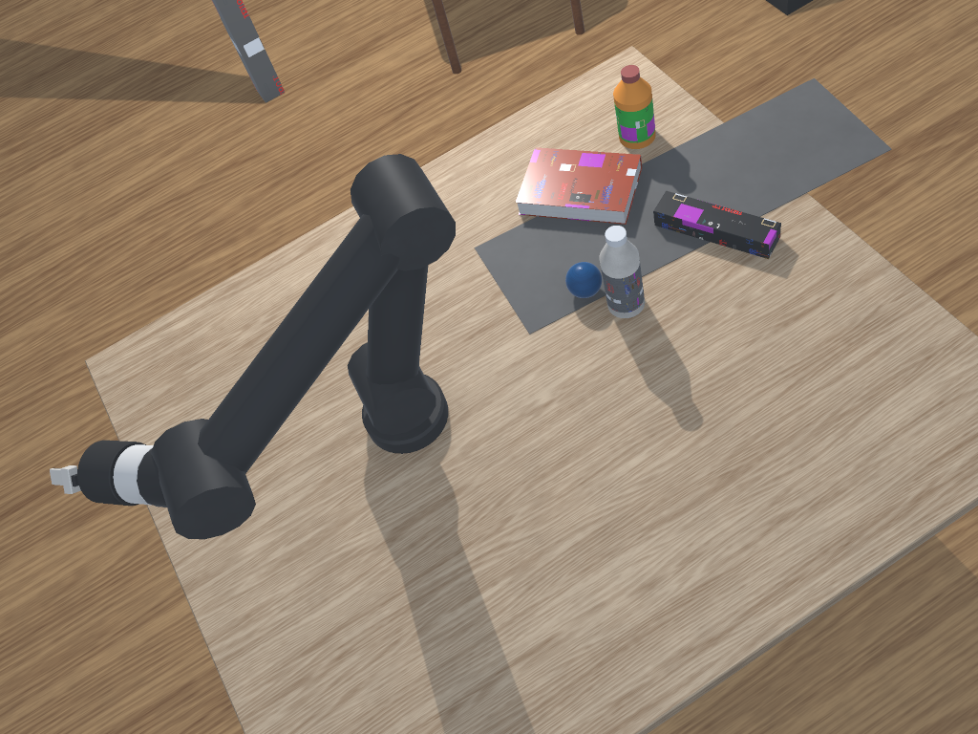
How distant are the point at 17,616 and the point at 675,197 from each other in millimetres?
1741

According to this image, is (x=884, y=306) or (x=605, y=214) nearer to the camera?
(x=884, y=306)

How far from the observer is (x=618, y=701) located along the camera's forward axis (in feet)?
4.24

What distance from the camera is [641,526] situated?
1.42 meters

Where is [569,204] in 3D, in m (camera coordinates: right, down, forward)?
(0.133, -0.268, 1.717)

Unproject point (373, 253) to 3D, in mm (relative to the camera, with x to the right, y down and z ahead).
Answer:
(-136, -134, 1232)

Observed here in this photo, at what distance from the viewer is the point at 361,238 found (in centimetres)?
123.6

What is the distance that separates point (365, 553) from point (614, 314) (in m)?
0.52

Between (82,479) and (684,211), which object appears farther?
(684,211)

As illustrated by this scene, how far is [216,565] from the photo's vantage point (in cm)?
151.3

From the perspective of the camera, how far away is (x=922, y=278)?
2375mm

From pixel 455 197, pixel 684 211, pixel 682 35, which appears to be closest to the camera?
pixel 684 211

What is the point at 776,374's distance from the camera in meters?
1.50

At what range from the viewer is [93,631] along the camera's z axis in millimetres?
2300

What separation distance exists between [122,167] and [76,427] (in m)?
0.92

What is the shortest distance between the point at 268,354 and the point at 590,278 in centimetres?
57.1

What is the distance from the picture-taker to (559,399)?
155.1cm
